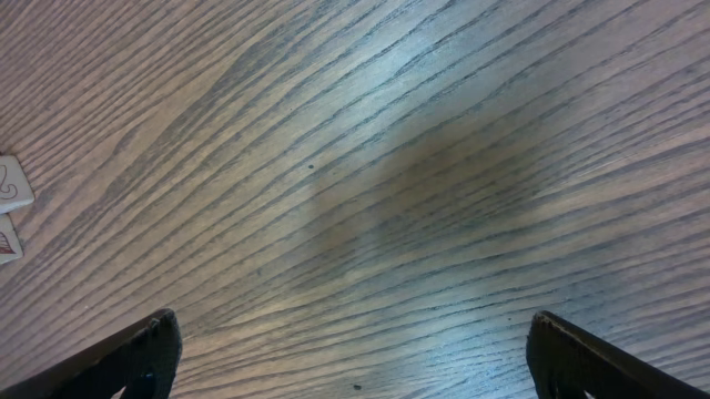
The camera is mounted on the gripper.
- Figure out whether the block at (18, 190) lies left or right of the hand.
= left
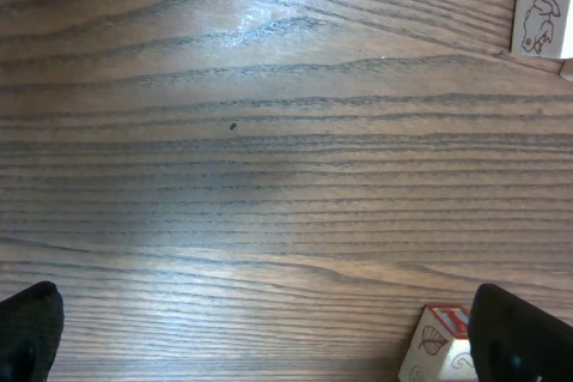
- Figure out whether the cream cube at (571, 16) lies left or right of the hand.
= right
